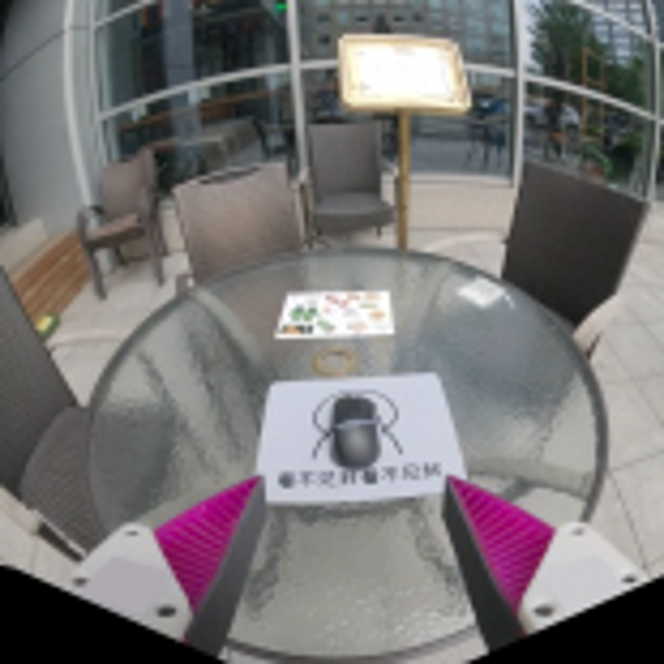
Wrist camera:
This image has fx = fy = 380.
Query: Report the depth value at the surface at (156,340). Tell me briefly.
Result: The surface at (156,340) is at a depth of 721 millimeters.
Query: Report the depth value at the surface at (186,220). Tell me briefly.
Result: The surface at (186,220) is at a depth of 1397 millimeters.
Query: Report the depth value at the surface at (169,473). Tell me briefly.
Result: The surface at (169,473) is at a depth of 468 millimeters.
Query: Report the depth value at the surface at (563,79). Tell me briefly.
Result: The surface at (563,79) is at a depth of 2225 millimeters.
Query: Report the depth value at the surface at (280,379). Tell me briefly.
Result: The surface at (280,379) is at a depth of 601 millimeters.
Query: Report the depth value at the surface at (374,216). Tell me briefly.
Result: The surface at (374,216) is at a depth of 2271 millimeters.
